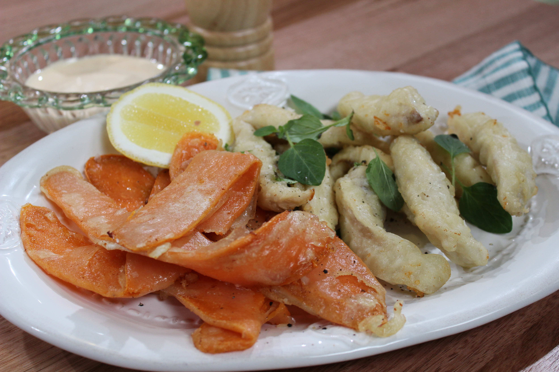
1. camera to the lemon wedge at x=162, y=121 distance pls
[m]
0.293 metres.
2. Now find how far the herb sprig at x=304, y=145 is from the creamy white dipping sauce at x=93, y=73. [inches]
7.1 inches.
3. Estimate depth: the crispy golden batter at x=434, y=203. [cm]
24.9 centimetres.
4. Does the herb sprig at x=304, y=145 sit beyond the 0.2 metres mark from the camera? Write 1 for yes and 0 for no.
1
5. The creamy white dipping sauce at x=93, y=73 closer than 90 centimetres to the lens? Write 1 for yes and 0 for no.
1
